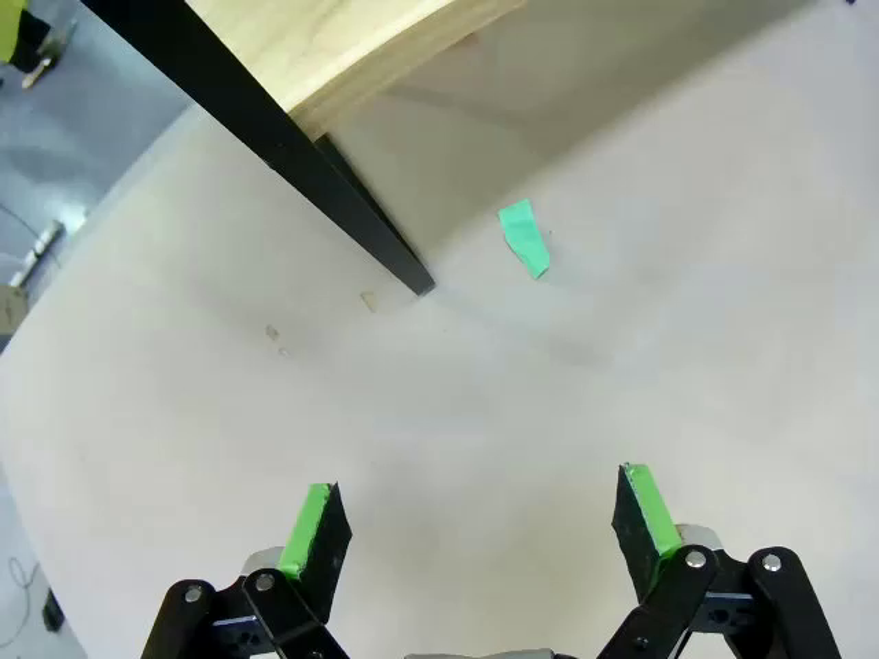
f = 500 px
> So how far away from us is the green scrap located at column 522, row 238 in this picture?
24.6 cm
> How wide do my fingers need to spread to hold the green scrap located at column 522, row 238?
1.8 cm
